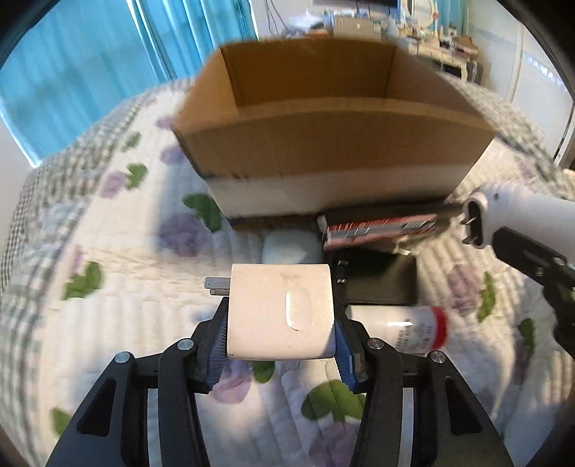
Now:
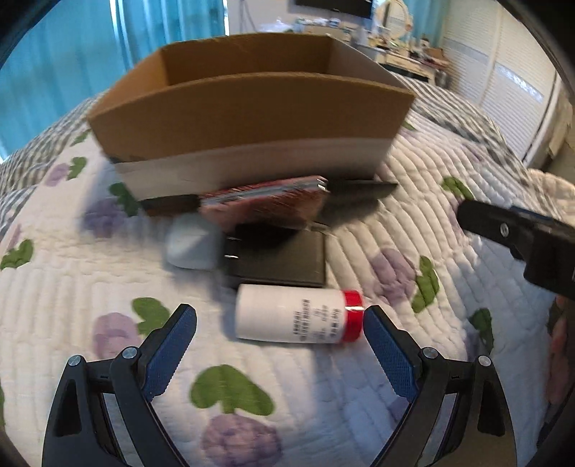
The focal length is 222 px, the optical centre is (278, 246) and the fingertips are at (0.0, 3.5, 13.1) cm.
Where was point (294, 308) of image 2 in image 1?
[399, 327]
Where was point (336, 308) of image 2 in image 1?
[430, 325]
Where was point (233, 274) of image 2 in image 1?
[342, 296]
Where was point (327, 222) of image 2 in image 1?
[410, 240]
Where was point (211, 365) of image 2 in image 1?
[322, 382]
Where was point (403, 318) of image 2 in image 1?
[470, 328]
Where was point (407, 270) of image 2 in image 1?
[474, 284]
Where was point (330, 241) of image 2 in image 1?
[417, 261]
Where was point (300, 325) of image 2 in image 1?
[402, 341]
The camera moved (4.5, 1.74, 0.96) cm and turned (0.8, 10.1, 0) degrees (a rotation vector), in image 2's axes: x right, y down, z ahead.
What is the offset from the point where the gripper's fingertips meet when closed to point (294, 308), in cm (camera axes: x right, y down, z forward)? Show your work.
Same point in image 1: (399, 327)
Lens distortion: too large to triangulate
Depth ~ 12.1 cm
Right of the camera = (x - centre x) * depth / focal length = (294 - 278) * 12.1 / 222 = 0.9 cm
Down from the camera = (y - centre y) * depth / focal length = (308 - 246) * 12.1 / 222 = 3.4 cm
From the fingertips = (right, down, depth) - fingertips = (0.9, 3.4, 12.1) - (0.0, 3.5, 13.1) = (0.9, -0.1, -1.0) cm
Is that point where the fingertips would close? yes
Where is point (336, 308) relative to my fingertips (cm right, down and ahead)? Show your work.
Same point in image 1: (430, 325)
Lens distortion: too large to triangulate
Depth ~ 12.1 cm
Right of the camera ~ 3.3 cm
Down from the camera ~ 3.6 cm
From the fingertips = (right, down, depth) - fingertips = (3.3, 3.6, 12.1) - (0.0, 3.5, 13.1) = (3.3, 0.1, -1.0) cm
Is that point where the fingertips would close? maybe
